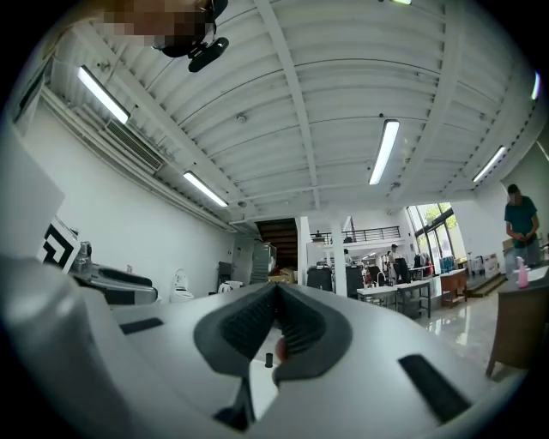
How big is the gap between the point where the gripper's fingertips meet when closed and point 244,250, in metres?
5.427

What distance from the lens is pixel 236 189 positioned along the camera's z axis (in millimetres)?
2776

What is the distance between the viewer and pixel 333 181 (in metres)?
2.479

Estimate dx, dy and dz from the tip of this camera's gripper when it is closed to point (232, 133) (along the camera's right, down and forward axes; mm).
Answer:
(-636, -1294, 1500)

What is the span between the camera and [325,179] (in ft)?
8.076

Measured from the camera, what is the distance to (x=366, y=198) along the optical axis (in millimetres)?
2920

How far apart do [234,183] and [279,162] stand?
1110 mm

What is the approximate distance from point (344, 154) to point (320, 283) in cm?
271.7

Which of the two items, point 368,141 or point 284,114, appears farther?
point 368,141

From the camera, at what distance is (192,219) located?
129.04 inches

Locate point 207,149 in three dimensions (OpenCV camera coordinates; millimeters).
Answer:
(-1167, -1158, 1837)

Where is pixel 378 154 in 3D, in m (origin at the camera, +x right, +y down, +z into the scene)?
(1.395, -0.894, 1.407)

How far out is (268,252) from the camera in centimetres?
345.6

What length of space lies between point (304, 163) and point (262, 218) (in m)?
2.019

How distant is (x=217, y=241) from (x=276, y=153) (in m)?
3.457

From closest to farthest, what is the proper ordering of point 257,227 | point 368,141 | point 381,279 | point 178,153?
point 368,141 → point 178,153 → point 381,279 → point 257,227

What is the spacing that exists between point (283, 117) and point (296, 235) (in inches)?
131.21

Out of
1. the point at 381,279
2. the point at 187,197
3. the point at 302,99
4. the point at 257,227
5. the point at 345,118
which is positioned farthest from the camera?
the point at 257,227

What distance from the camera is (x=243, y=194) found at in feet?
9.886

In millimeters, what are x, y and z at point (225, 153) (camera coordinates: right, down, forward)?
(-880, -1102, 1950)

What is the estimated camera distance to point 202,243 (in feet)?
11.456

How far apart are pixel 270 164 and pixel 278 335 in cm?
310.7

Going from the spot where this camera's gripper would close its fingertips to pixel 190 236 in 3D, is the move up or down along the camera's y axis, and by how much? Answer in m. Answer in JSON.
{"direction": "down", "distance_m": 0.410}

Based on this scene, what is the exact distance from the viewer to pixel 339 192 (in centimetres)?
281.2

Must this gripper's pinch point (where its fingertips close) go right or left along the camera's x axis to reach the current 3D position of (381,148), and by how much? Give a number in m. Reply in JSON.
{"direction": "right", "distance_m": 1.369}

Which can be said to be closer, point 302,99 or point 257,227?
point 302,99
